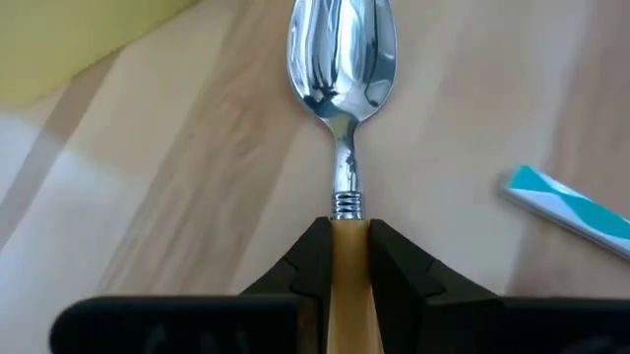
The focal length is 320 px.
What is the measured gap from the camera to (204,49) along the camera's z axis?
0.119 meters

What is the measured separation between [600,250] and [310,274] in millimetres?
89

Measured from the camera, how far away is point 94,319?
0.034 metres

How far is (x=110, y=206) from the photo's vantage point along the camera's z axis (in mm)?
109

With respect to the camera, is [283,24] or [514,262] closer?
[514,262]

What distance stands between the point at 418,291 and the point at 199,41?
0.375ft

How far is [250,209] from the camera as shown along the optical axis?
0.103m

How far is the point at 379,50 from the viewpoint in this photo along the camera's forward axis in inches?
3.93

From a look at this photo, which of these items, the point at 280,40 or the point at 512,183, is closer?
the point at 512,183

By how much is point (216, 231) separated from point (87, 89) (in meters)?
0.078

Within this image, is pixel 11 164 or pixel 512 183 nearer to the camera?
pixel 512 183

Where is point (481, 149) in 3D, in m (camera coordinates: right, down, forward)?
(0.051, -0.009, 0.101)

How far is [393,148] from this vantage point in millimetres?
103

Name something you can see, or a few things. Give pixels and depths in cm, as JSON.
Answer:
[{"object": "teal-striped handle", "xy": [566, 211], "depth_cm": 9.0}]

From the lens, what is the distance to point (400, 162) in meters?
0.102

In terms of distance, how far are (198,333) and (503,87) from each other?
0.113 m

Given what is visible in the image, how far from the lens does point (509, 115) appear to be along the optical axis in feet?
0.338

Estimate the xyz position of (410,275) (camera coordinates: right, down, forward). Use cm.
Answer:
(1.9, 2.1, 6.8)
